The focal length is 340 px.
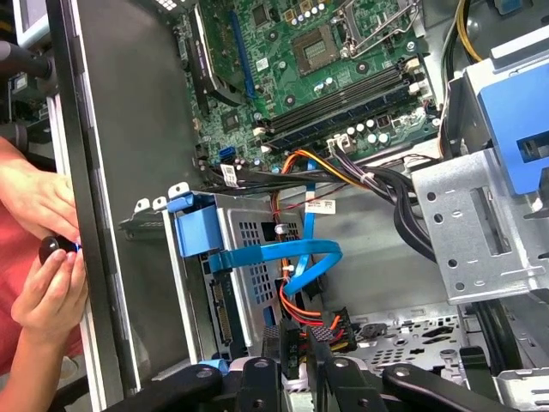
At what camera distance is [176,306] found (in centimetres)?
29.5

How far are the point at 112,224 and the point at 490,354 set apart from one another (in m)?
0.235

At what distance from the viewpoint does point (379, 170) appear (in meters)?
0.255

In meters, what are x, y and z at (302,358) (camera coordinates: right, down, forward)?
(0.014, 0.072, 0.165)

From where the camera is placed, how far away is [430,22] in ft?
0.954

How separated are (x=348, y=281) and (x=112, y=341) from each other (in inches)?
8.29

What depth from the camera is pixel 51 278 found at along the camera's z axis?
451 millimetres

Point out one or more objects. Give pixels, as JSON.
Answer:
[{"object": "blue flat cable", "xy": [292, 253]}, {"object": "black cable connector", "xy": [297, 336]}]

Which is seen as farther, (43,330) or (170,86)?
(43,330)

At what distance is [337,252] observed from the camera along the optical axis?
0.196 metres

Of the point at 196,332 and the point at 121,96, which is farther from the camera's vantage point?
the point at 121,96

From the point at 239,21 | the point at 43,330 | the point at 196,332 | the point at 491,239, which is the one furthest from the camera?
the point at 43,330

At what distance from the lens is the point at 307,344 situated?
150 mm

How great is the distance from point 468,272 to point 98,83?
11.12 inches

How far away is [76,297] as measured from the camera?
47.0 cm

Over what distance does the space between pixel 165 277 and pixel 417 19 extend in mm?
309

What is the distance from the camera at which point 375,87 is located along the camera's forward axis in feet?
0.989

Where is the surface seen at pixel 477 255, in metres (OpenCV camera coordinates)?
(0.087, 0.019, 0.143)
